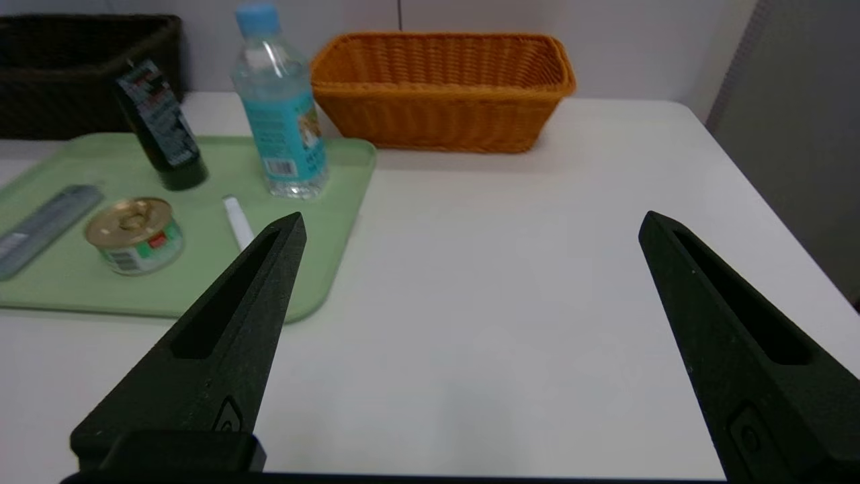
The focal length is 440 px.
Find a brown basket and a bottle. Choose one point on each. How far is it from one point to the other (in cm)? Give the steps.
Brown basket: pixel (416, 91), depth ≈ 42.8 cm
Bottle: pixel (270, 71), depth ≈ 35.5 cm
Gap across the image ≈ 11.7 cm
Depth gap = 42.8 - 35.5 = 7.3 cm
Distance = √(gap across the image² + depth gap²) = √(11.7² + 7.3²) = 13.8 cm
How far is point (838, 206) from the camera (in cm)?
69.1
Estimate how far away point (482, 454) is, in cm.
25.1
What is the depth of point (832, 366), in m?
0.07
